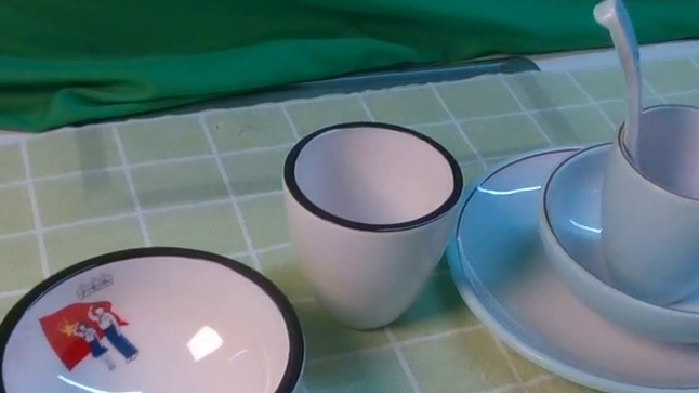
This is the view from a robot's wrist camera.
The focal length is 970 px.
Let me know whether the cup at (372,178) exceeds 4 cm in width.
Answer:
Yes.
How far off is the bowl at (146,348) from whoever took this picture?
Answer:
About 40.9 cm.
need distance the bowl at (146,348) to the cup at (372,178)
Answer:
About 12.4 cm.
